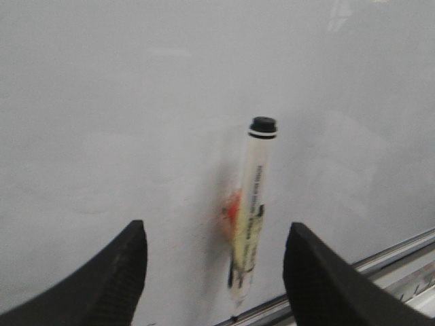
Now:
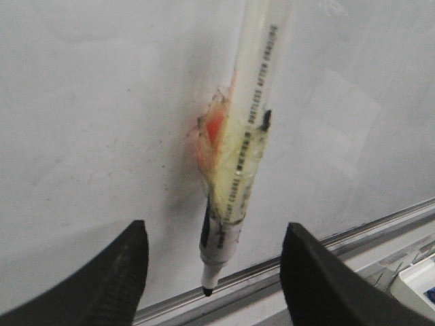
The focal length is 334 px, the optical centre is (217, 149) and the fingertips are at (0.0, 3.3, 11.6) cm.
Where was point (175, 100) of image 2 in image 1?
[209, 200]
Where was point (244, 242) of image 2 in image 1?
[256, 284]
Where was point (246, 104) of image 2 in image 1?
[248, 203]
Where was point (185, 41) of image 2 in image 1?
[215, 170]
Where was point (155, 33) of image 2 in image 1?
[199, 169]
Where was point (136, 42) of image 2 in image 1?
[190, 175]
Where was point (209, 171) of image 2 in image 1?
[231, 240]
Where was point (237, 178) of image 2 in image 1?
[247, 244]
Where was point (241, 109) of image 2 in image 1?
[246, 205]
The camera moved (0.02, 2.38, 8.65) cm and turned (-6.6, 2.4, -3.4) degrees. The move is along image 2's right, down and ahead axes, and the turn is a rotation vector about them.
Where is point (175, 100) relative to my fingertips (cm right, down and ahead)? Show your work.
In image 1: (209, 200)
Lens distortion: small
Corrected for the turn = (209, 200) rotated by (6.6, -2.4, 3.4) degrees = (193, 160)
Parallax in y = 160 - 100 = 60 px
Pixels from centre = 160 - 149 = 11 px
Depth = (focal length * move down - pixels from centre * move ahead) / parallax = (334 * 2.38 - 11 * 8.65) / 60 = (794.92 - 95.15) / 60 = 699.77 / 60 = 11.7 cm
Right of the camera = (x - centre x) * depth / focal length = (175 - 217) * 11.7 / 334 = -1.5 cm
Down from the camera = (y - centre y) * depth / focal length = (100 - 149) * 11.7 / 334 = -1.7 cm
From the fingertips = (right, down, depth) - fingertips = (-1.5, -1.7, 11.7) - (0.0, 3.3, 11.6) = (-1.5, -5.0, 0.1) cm
Between the fingers? no
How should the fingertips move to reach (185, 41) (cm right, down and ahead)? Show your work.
In image 1: (215, 170)
Lens distortion: small
Corrected for the turn = (215, 170) rotated by (6.6, -2.4, 3.4) degrees = (201, 131)
Parallax in y = 131 - 41 = 90 px
Pixels from centre = 131 - 149 = -18 px
Depth = (focal length * move down - pixels from centre * move ahead) / parallax = (334 * 2.38 - (-18) * 8.65) / 90 = (794.92 - (-155.7)) / 90 = 950.62 / 90 = 10.6 cm
Right of the camera = (x - centre x) * depth / focal length = (185 - 217) * 10.6 / 334 = -1.0 cm
Down from the camera = (y - centre y) * depth / focal length = (41 - 149) * 10.6 / 334 = -3.4 cm
From the fingertips = (right, down, depth) - fingertips = (-1.0, -3.4, 10.6) - (0.0, 3.3, 11.6) = (-1.0, -6.7, -1.0) cm
Between the fingers? no
